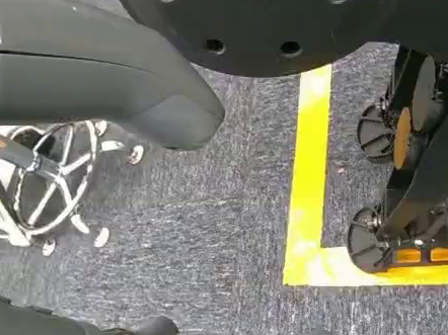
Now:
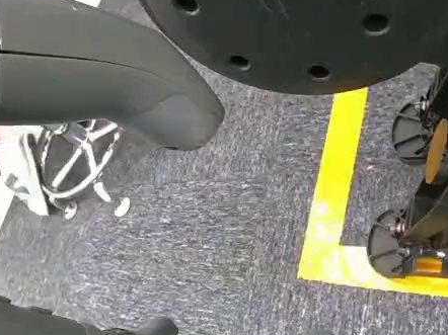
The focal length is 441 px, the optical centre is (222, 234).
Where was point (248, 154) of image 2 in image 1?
[222, 171]
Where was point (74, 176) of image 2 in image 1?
[49, 213]
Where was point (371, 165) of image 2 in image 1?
[342, 168]
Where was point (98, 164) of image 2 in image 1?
[74, 197]
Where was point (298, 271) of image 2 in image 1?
[283, 278]
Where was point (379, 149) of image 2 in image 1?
[347, 152]
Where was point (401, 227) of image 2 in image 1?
[378, 220]
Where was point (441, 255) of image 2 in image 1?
[419, 243]
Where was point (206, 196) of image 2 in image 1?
[184, 217]
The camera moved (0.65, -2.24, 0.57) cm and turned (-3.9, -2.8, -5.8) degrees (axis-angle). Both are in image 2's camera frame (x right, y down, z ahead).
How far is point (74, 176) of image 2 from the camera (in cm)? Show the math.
Match in image 1: (49, 213)
Lens distortion: small
With the camera's turn undone = (49, 213) rotated by (3.9, 2.8, 5.8) degrees = (77, 167)
Shift in y = 167 - 176 = -9 px, too small to triangulate
Depth by eye: about 101.0 cm
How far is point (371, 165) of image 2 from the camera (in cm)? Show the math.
Match in image 1: (342, 168)
Lens distortion: small
With the camera's turn undone = (342, 168) rotated by (3.9, 2.8, 5.8) degrees = (375, 150)
Shift in y = 150 - 165 = -15 px
Pixels from centre = 150 - 234 = -84 px
Depth = (focal length * move down - pixels from centre * move ahead) / shift = (441 * (-2.24) - (-84) * 0.57) / (-15) = (-987.84 - (-47.88)) / (-15) = -939.96 / (-15) = 62.7 cm
